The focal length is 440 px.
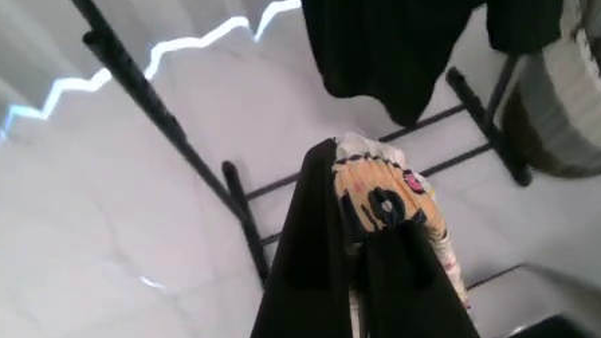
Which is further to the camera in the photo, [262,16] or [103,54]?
[262,16]

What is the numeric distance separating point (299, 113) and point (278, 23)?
14.16 inches

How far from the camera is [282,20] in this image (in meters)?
1.476

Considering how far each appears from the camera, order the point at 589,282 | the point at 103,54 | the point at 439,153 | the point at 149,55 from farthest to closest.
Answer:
1. the point at 149,55
2. the point at 439,153
3. the point at 589,282
4. the point at 103,54

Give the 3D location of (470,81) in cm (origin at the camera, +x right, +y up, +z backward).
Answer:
(50.2, 26.0, -128.1)

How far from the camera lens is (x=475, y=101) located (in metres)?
1.241

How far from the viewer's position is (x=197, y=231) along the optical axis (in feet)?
3.979

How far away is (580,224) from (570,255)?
0.087m

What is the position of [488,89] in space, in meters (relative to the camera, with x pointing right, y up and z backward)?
(0.547, 0.232, -1.257)

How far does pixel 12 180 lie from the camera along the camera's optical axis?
1363mm

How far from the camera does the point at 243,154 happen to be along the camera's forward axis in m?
1.305

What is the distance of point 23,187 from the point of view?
134.6 centimetres

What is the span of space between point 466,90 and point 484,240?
43.8 centimetres

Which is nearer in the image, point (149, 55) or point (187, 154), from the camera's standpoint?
point (187, 154)

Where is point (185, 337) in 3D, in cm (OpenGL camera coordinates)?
(-28.7, -42.2, -109.6)

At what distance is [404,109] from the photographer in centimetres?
82.6

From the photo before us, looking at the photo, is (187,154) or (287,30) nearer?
(187,154)

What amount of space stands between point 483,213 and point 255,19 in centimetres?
93.4

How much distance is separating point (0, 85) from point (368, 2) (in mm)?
1226

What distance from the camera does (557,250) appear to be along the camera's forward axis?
3.465 feet

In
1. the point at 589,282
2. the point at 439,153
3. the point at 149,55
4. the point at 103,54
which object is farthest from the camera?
the point at 149,55

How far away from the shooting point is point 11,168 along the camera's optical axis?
138.3cm

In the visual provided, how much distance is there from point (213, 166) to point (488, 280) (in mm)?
811
